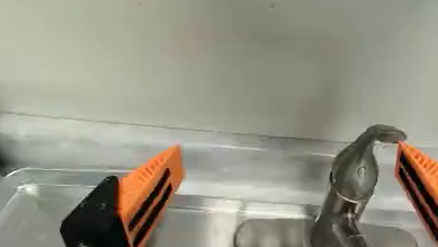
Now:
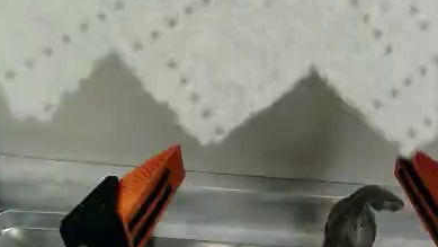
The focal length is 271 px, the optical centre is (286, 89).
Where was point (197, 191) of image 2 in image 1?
[206, 149]
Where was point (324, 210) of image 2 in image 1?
[329, 166]
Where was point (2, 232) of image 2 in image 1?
[18, 189]
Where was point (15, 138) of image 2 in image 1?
[30, 97]
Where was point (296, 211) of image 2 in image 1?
[302, 169]
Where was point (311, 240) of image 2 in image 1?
[316, 198]
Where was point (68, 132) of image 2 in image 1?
[82, 90]
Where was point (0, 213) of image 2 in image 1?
[16, 171]
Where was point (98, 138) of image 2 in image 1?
[111, 96]
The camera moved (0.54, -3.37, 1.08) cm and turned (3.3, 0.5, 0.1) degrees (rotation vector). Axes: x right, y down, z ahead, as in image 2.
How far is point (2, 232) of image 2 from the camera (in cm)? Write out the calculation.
Same point in image 1: (18, 189)
Lens distortion: too large to triangulate
Depth: about 38.5 cm
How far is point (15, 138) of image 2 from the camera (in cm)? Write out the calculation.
Same point in image 1: (30, 97)
Lens distortion: too large to triangulate
Depth: about 36.4 cm
